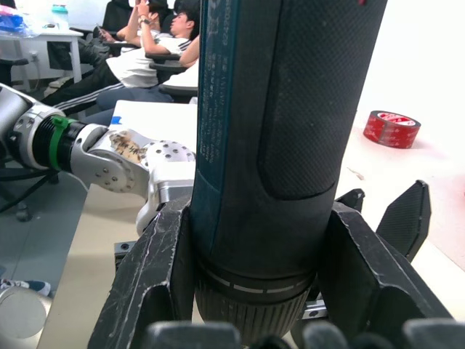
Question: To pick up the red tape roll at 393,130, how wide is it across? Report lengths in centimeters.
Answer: about 10.2cm

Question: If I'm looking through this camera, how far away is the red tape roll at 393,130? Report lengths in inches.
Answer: about 23.4in

